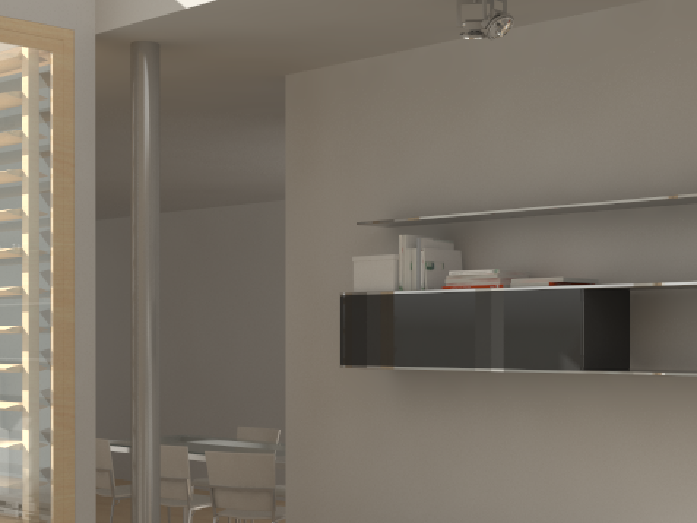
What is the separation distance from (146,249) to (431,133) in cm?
128

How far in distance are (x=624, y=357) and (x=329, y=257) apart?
161 cm

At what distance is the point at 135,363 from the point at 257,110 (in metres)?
2.15

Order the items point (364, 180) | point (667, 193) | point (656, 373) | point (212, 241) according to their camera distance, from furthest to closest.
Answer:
point (212, 241), point (364, 180), point (667, 193), point (656, 373)

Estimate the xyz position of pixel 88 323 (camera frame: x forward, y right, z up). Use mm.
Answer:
(5199, -1047, -251)

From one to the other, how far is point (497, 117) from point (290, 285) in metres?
1.37

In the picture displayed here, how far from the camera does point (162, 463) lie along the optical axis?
793 centimetres

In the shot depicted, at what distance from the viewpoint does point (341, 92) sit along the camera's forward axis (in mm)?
5854

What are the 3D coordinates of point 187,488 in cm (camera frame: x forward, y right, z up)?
(783, -98, -139)

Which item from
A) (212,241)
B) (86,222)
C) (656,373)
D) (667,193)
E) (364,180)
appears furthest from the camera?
(212,241)

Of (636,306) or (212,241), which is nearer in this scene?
(636,306)

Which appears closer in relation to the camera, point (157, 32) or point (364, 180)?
point (157, 32)

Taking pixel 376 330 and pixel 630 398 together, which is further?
pixel 376 330

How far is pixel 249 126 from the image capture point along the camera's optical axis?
7594mm

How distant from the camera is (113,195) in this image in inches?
443

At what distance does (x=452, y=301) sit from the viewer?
4.97 m

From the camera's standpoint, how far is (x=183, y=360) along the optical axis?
41.3 ft

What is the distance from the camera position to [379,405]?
5616 mm

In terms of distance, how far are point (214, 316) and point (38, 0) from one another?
734cm

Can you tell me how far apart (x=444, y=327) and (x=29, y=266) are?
162cm

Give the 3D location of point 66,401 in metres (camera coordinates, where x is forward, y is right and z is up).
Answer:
(5.11, -1.12, -0.55)

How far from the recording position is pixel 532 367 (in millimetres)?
4691

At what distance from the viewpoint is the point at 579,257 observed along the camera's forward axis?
493cm
